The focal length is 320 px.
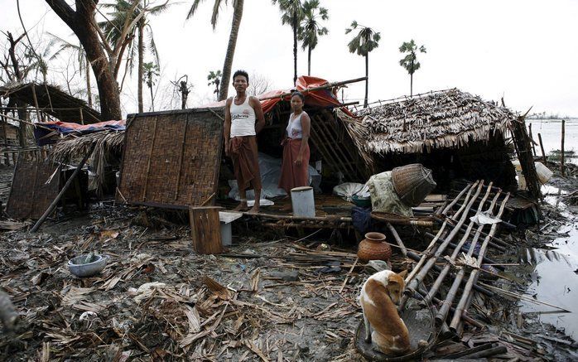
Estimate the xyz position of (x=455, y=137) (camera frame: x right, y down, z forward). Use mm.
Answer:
(3813, -989, 7250)

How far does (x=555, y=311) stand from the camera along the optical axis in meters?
3.97

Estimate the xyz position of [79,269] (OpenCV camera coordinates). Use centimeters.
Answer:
(-242, 102, 363)

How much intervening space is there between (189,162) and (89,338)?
316 cm

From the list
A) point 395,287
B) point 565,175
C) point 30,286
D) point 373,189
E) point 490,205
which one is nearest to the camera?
point 395,287

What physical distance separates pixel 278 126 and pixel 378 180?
10.3 feet

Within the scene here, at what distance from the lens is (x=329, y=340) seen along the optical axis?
8.85ft

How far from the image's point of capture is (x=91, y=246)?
4980 mm

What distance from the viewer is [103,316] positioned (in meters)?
2.92

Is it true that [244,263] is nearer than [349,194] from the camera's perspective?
Yes

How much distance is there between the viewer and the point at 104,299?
328 centimetres

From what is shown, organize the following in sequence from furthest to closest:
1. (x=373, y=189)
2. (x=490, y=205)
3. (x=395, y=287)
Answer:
(x=490, y=205), (x=373, y=189), (x=395, y=287)

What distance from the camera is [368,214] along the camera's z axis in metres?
4.59

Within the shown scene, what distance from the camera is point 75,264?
370 cm

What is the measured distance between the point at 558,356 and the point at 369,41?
25.3 meters

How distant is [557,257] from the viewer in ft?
19.1

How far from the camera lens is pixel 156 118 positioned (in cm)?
585

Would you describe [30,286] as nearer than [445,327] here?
No

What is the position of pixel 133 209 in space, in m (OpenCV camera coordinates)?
(-3.39, 0.61, 6.89)

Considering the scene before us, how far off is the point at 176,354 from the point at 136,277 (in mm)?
1561

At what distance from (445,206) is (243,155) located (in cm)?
372

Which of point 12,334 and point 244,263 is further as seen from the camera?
point 244,263

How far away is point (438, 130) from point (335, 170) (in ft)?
8.56
